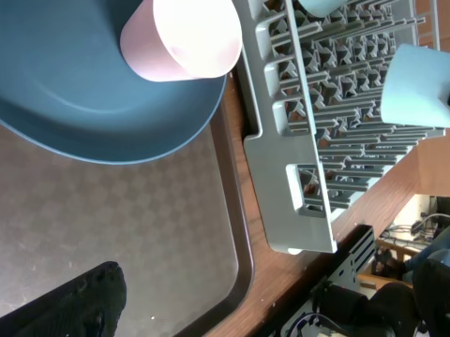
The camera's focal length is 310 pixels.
Q1. Which edge of the pink cup, left or right as the camera sees it, should a person grab to hold it at the end farthest from the gripper?
A1. Left.

Q2. Would you need to add to the brown serving tray at x=65, y=214's x-coordinate to reach the centre's x?
A2. Yes.

